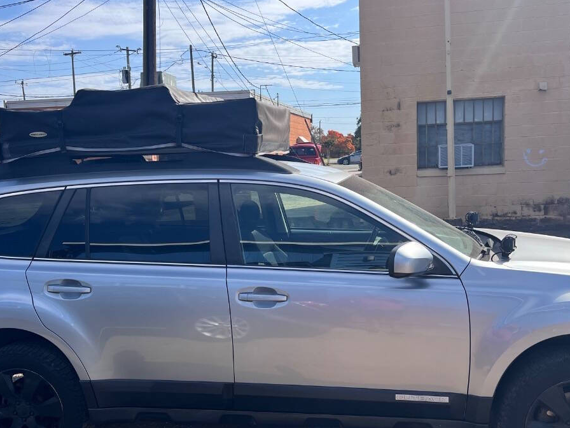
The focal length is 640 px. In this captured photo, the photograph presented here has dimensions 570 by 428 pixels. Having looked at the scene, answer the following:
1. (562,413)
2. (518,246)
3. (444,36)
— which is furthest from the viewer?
(444,36)

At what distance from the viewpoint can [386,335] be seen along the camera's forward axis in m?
3.26

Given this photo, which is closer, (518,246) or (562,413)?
(562,413)

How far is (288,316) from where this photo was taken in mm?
3332

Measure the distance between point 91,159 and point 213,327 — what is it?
58.0 inches

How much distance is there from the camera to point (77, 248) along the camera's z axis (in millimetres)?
3649

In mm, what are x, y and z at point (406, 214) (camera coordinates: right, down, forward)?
(705, 2, 3730)

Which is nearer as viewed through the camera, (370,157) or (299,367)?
(299,367)

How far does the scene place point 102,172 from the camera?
12.5 ft

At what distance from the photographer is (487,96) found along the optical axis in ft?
42.2

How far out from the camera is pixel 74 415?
356 cm

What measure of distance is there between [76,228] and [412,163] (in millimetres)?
10302

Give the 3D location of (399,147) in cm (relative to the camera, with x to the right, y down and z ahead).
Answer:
(234, -136, 1326)

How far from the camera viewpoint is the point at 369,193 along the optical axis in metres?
3.79

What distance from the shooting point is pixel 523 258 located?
3.50 metres

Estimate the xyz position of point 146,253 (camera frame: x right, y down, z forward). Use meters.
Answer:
(-0.77, 0.22, 3.58)

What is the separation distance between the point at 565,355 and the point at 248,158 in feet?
6.47

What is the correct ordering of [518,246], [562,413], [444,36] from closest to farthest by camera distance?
[562,413] < [518,246] < [444,36]

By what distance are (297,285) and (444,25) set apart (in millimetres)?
10602

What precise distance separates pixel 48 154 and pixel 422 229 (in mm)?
2293

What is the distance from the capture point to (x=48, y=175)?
152 inches

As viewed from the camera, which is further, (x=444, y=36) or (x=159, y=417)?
(x=444, y=36)

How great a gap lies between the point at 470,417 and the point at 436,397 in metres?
0.19
